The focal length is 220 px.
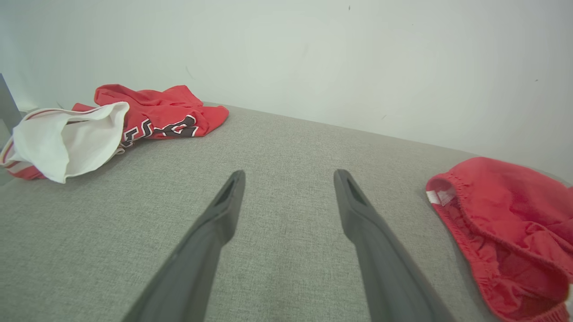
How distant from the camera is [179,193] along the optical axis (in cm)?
24.0

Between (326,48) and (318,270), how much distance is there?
0.567 m

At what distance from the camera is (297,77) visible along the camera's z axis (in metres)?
0.614

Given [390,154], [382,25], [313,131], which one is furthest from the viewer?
[382,25]

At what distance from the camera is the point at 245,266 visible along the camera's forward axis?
190 mm

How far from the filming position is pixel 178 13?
55.0 centimetres

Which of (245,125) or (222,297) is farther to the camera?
(245,125)

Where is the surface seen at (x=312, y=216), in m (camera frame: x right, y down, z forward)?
(0.029, 0.051, 0.240)

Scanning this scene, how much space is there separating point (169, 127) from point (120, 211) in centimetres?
15.2

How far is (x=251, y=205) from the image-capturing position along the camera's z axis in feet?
0.790

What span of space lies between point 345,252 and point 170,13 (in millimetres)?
708

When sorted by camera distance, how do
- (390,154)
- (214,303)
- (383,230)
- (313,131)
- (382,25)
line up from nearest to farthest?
(383,230) < (214,303) < (390,154) < (313,131) < (382,25)

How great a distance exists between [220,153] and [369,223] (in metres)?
0.269

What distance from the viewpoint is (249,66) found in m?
0.609

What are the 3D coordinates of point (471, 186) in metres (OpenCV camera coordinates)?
(0.243, 0.021, 0.274)

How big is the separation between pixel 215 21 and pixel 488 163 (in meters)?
0.667

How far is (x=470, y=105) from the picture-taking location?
0.611 m

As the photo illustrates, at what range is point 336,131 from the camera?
45.8 cm

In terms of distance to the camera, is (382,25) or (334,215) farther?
(382,25)

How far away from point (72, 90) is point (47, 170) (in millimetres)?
717

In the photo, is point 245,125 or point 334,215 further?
point 245,125

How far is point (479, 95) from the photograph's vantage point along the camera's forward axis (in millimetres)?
594

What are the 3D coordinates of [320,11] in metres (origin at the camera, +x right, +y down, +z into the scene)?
(0.086, -0.400, 0.528)
